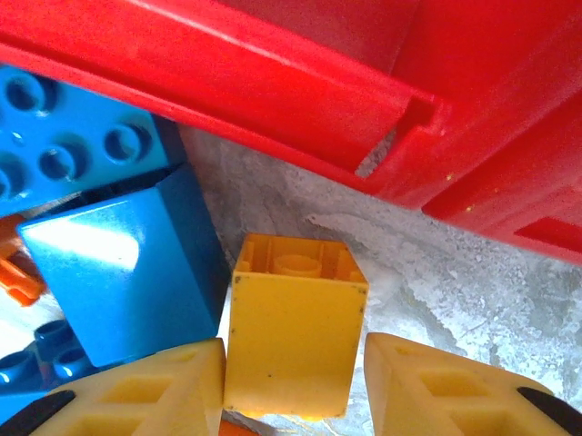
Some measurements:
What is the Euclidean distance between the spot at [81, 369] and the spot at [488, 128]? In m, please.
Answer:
0.105 metres
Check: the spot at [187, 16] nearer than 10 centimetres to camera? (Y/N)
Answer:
Y
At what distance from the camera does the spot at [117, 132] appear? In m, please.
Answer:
0.083 metres
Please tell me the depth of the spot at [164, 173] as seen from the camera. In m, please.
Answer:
0.090 metres
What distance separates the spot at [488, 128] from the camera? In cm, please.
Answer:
5.2 centimetres
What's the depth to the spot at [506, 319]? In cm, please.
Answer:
12.1 centimetres
